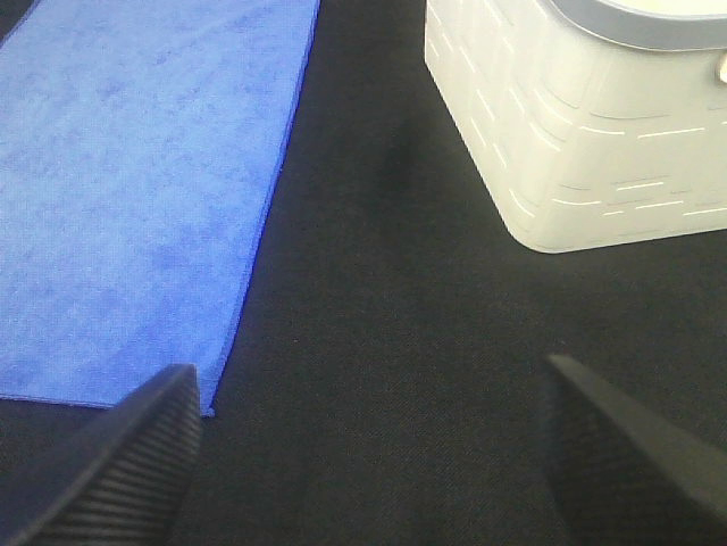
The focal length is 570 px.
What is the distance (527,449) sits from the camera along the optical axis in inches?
14.17

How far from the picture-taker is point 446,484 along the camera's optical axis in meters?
0.345

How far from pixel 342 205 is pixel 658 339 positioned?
0.859 feet

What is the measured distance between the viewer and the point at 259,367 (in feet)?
1.275

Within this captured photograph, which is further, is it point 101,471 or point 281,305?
point 281,305

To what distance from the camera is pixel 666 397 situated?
14.94 inches

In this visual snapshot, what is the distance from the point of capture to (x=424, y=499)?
1.113ft

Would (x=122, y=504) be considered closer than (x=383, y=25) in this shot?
Yes

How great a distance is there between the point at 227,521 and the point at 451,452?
13.9cm

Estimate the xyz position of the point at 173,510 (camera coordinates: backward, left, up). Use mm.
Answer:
(-104, 35, -47)

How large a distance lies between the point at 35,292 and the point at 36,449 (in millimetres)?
121

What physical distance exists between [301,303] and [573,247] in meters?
0.213

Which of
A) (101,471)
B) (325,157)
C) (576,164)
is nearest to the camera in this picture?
(101,471)

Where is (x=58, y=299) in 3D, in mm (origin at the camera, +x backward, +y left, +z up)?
(-416, 222, -34)

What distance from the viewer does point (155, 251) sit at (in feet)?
1.467

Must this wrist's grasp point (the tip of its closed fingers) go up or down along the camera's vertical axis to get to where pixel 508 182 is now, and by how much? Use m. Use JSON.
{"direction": "up", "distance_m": 0.085}

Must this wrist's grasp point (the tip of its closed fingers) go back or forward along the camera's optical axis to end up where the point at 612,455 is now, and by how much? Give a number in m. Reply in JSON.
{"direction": "back", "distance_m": 0.031}

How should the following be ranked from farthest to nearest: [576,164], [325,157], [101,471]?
[325,157]
[576,164]
[101,471]

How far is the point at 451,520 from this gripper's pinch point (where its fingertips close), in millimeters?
251

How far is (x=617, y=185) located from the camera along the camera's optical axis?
0.371 metres

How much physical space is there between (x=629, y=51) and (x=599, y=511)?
10.00 inches

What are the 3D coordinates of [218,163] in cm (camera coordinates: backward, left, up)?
(-51.3, 13.1, 8.1)

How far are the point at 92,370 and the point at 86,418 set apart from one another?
0.033 m

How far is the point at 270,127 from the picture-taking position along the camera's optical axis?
54.3 cm

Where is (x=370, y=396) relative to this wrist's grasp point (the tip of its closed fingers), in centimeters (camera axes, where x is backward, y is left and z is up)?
(-25.9, -0.5, -6.4)

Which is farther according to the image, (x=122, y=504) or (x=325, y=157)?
(x=325, y=157)

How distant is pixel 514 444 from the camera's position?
36.2cm
